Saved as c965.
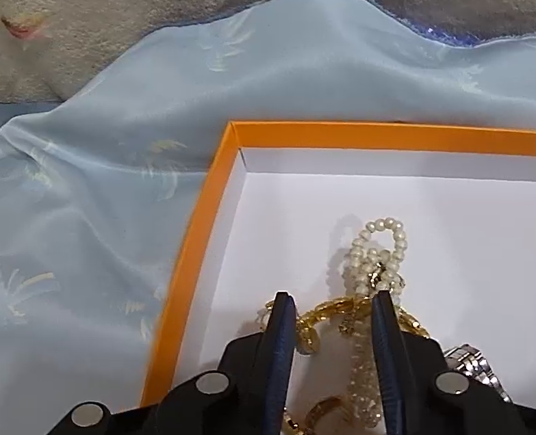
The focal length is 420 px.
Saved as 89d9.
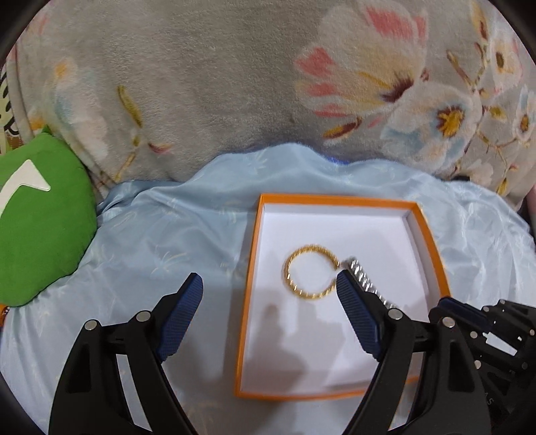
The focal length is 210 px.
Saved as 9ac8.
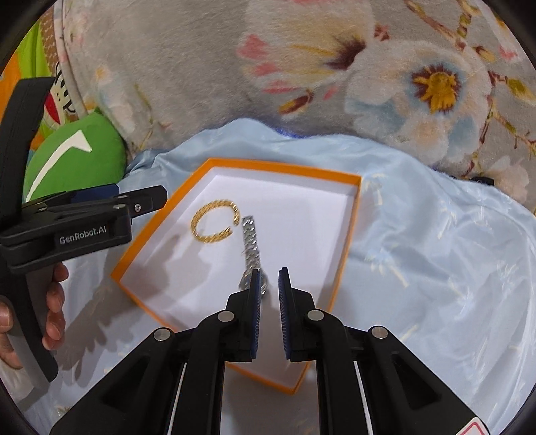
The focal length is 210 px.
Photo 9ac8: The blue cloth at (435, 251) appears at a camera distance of 15 cm.
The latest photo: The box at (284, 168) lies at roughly 24 cm from the camera.
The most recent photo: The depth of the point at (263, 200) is 24 cm.
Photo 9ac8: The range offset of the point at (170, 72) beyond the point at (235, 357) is 18 cm.
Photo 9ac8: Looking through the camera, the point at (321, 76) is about 20 cm away.
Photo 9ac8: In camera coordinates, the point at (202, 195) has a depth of 27 cm.
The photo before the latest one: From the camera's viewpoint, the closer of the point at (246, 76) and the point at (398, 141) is the point at (246, 76).
